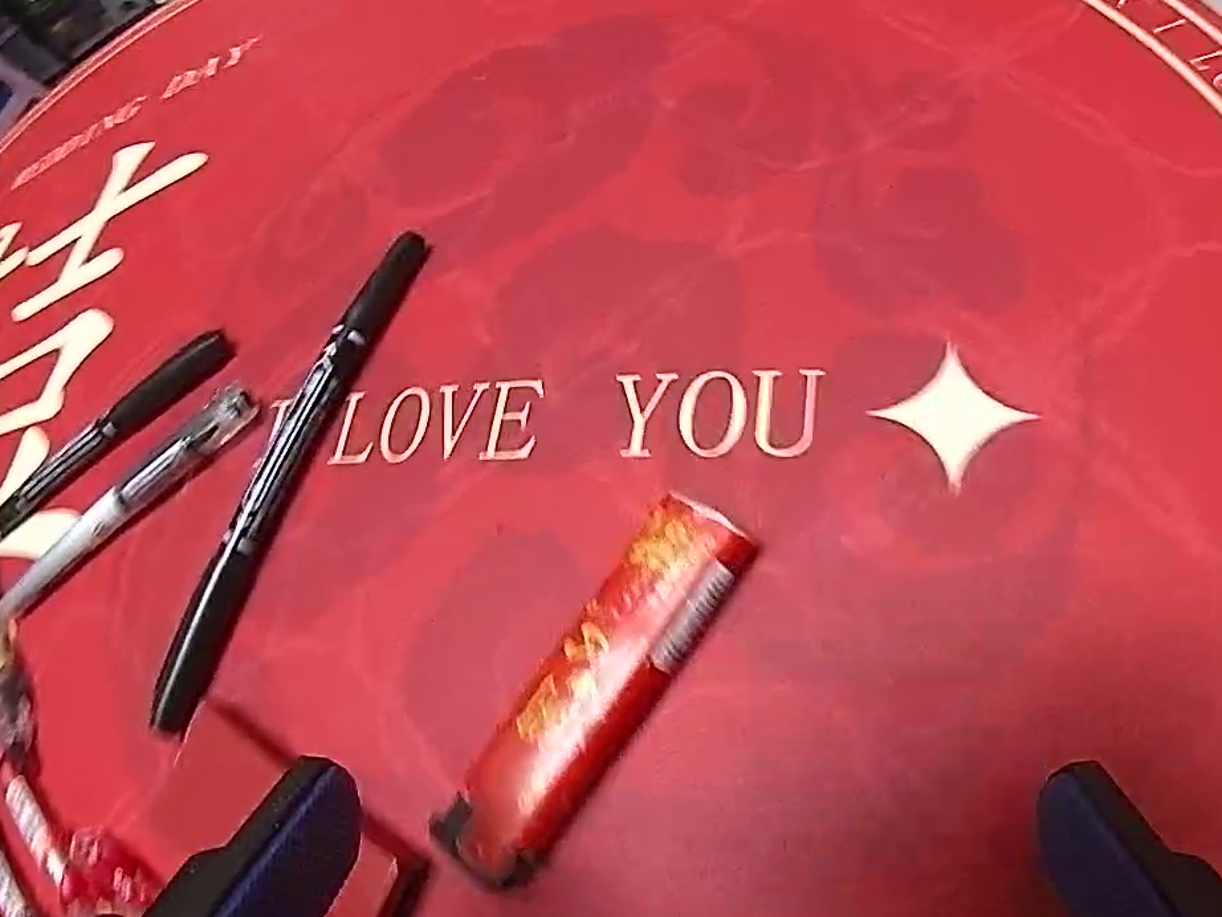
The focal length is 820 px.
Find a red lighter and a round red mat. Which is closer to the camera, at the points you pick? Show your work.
Red lighter: pixel (612, 683), depth ≈ 13.7 cm
Round red mat: pixel (949, 219), depth ≈ 16.1 cm
Compare the depths: 13.7 < 16.1
Closer to the camera: red lighter
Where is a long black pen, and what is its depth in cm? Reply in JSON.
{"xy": [288, 486], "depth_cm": 18.5}
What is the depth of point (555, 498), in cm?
16.3
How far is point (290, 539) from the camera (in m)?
0.18
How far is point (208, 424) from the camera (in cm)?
19.1
